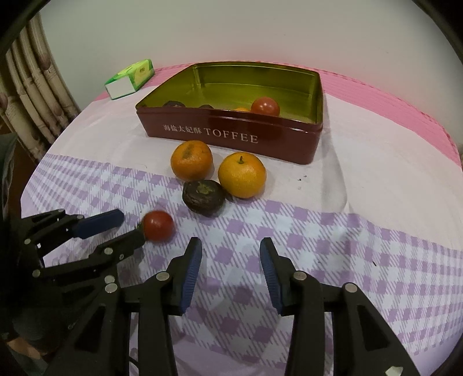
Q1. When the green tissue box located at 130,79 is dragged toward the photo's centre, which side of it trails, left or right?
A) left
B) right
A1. A

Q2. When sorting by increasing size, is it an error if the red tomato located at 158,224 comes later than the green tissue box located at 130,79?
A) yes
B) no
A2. A

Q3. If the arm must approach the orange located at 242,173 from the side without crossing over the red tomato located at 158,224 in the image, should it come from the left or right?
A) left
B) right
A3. B

